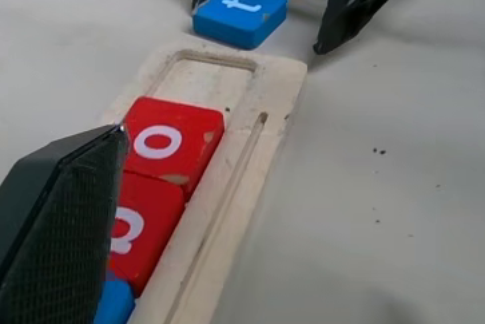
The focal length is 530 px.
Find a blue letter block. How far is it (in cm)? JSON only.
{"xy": [239, 16], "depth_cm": 21.6}
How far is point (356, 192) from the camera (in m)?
0.161
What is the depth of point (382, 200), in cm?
15.8
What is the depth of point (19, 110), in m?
0.190
